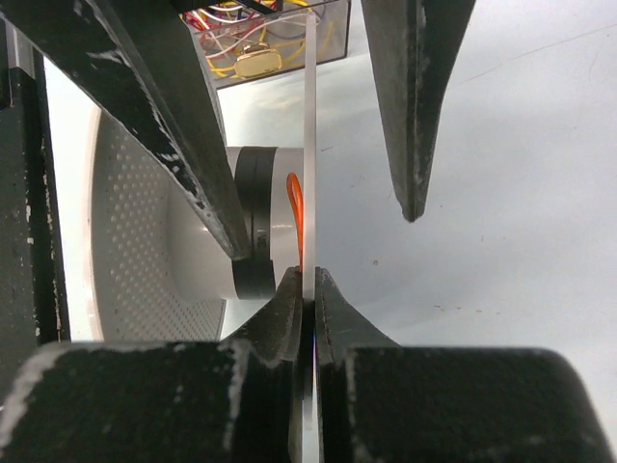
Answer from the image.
The white round perforated spool at (142, 306) closer than 15 centimetres to the fingertips? (Y/N)
Y
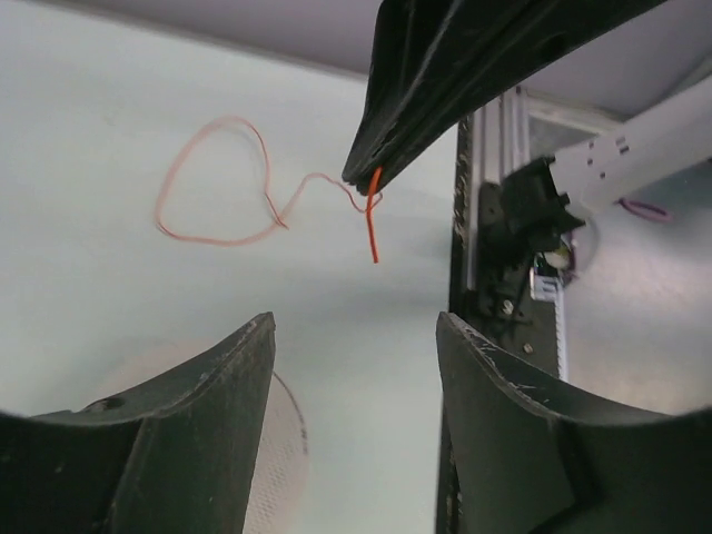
The white round perforated spool at (283, 453) closer than 60 centimetres to the fingertips? (Y/N)
Y
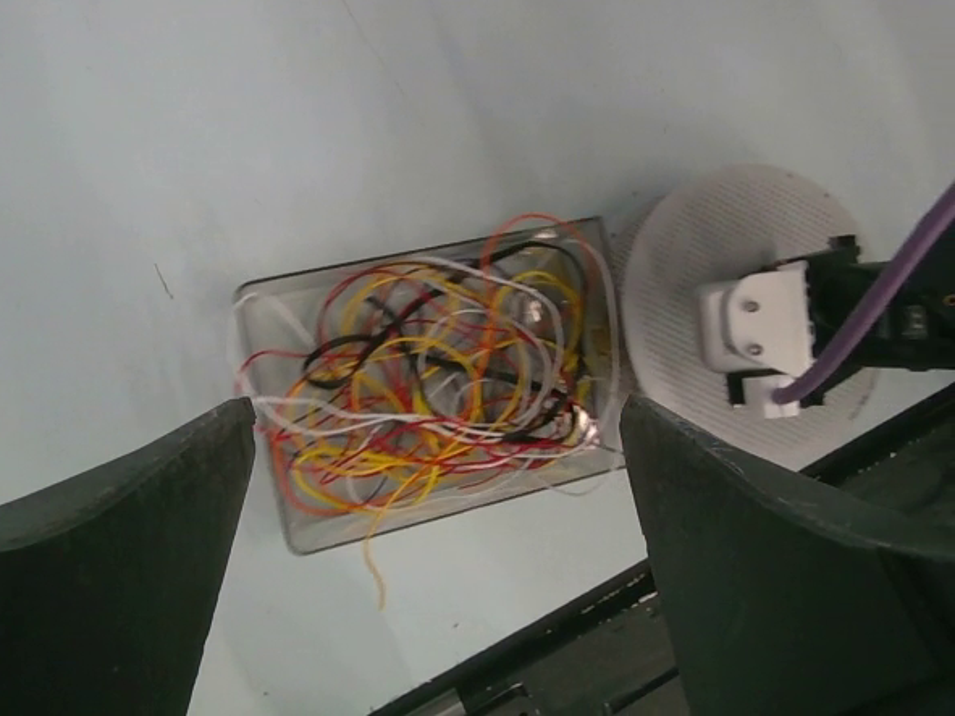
The white round perforated spool at (740, 219) closer than 10 centimetres to the fingertips? (Y/N)
N
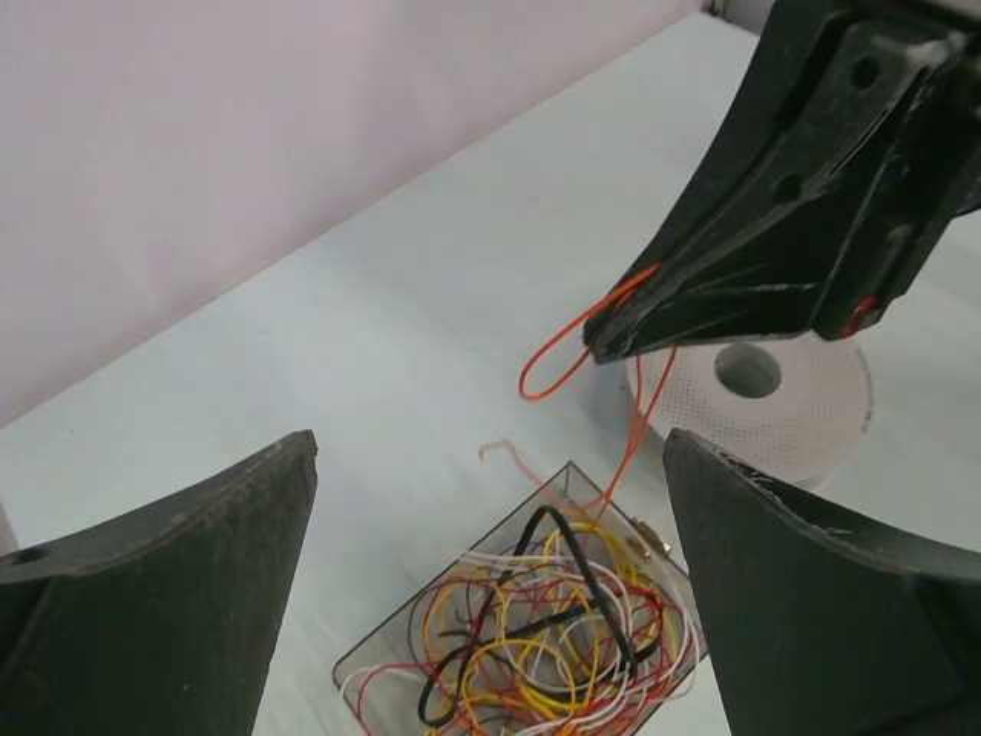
The white round perforated spool at (799, 430) closer than 20 centimetres to the fingertips? (Y/N)
N
